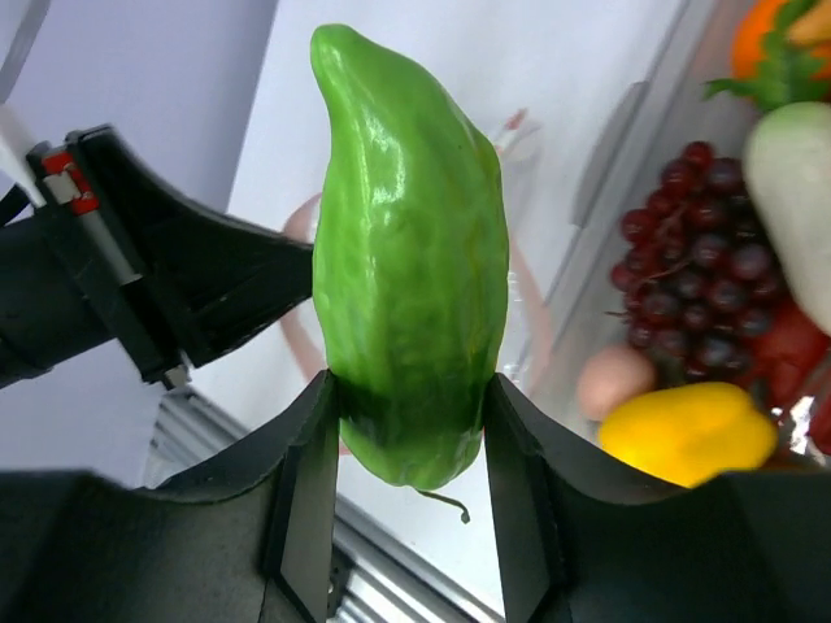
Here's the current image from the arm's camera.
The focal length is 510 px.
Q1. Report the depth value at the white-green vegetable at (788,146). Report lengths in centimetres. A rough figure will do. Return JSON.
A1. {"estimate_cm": 25}

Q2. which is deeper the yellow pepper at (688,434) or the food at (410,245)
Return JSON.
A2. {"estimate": "yellow pepper"}

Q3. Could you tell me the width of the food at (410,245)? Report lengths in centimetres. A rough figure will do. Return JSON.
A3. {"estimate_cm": 5}

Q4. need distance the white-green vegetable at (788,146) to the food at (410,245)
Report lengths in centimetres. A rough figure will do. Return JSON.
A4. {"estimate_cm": 25}

